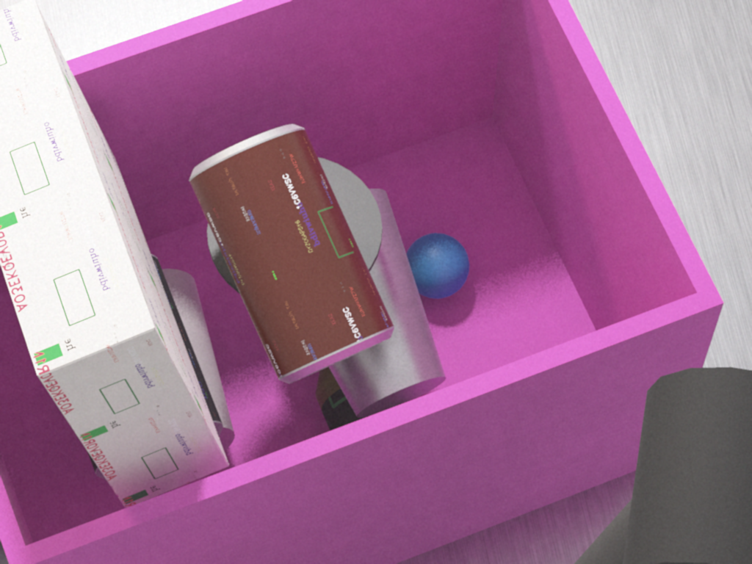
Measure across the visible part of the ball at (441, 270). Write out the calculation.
Real size ≈ 3.9 cm
Opposite edges: (430, 233), (449, 295)
Size in the image = √((449 - 430)² + (295 - 233)²) = 65 px
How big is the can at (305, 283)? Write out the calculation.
Real size ≈ 12.2 cm
Opposite edges: (241, 142), (340, 360)
Size in the image = √((340 - 241)² + (360 - 142)²) = 239 px
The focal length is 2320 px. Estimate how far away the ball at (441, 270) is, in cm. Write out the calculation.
Depth = focal length · real size / size in the image = 2320 · 3.9 / 65 = 139.2 cm
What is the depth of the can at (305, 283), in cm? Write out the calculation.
Depth = focal length · real size / size in the image = 2320 · 12.2 / 239 = 118.4 cm
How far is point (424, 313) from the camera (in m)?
1.31
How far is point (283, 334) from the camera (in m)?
1.18
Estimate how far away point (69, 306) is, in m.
1.06
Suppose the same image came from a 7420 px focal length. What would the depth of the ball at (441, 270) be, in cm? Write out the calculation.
Depth = focal length · real size / size in the image = 7420 · 3.9 / 65 = 445.2 cm
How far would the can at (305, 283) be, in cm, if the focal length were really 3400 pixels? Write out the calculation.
Depth = focal length · real size / size in the image = 3400 · 12.2 / 239 = 173.6 cm
